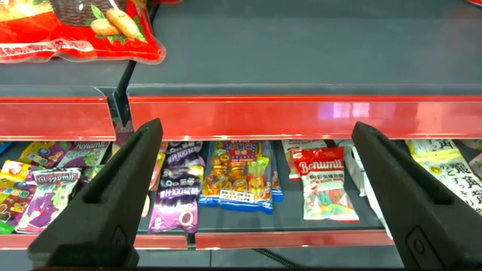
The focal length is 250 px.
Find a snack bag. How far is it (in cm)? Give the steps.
Location: (318, 162)
Opposite edges: (318, 148), (331, 218)
Size in the image = √((331 - 318)² + (218 - 148)²) = 71 px
Physical size ≈ 16.8 cm
Distance from the camera = focal length × physical size / size in the image = 250 × 16.8 / 71 = 59.2 cm
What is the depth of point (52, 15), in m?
0.21
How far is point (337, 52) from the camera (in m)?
0.24
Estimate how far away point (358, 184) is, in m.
0.56
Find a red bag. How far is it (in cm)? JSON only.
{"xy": [79, 30], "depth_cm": 21.4}
